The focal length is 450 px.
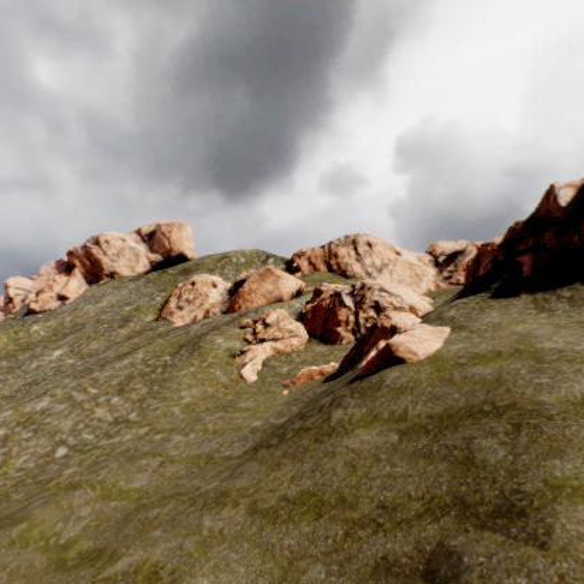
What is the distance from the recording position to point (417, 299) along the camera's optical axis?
4037 centimetres

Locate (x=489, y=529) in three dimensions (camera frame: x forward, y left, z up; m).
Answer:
(7.91, -3.55, -4.30)

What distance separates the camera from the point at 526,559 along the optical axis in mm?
6666

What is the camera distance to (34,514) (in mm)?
16737

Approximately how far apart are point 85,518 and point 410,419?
12153mm

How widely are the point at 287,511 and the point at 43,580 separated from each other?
7.46 m

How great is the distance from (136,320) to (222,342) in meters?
29.2

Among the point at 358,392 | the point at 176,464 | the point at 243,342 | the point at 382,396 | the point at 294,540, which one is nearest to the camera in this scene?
the point at 294,540

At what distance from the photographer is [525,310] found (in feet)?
59.7

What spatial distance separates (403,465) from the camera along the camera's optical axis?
11339 millimetres

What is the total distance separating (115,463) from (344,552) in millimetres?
15950

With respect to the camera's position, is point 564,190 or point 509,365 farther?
point 564,190

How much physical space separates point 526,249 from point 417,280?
1792 inches

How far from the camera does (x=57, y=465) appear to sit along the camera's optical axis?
23953 mm

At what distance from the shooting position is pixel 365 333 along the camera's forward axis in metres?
25.4

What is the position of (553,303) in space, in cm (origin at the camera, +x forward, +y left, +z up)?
(1787, -1011, -54)

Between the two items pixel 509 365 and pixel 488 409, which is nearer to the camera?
pixel 488 409

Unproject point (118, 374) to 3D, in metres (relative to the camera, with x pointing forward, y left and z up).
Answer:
(38.20, 15.07, -7.25)

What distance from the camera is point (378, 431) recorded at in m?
13.2

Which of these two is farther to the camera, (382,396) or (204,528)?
(382,396)

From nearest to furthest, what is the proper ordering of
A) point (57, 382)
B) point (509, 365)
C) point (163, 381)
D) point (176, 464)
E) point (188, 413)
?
point (509, 365), point (176, 464), point (188, 413), point (163, 381), point (57, 382)

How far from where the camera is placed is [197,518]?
12.7m

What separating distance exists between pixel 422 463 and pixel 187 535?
22.0ft
